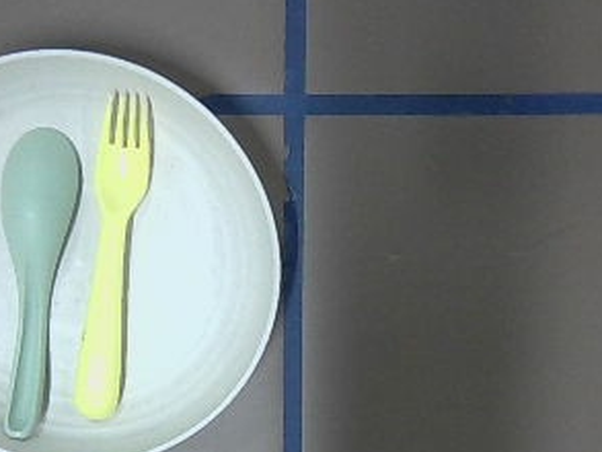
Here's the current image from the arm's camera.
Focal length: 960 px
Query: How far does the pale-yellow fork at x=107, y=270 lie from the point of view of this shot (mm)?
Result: 462 millimetres
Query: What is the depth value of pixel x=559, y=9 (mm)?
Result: 453 millimetres
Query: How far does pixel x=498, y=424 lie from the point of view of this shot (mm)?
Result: 482 millimetres
